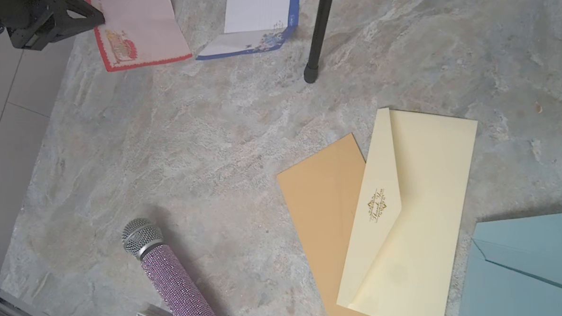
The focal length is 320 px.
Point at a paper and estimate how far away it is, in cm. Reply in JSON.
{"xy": [139, 35], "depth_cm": 49.1}
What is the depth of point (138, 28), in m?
0.492
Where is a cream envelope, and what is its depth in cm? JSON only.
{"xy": [395, 280], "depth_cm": 35.0}
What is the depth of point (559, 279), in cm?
30.3
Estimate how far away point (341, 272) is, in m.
0.377
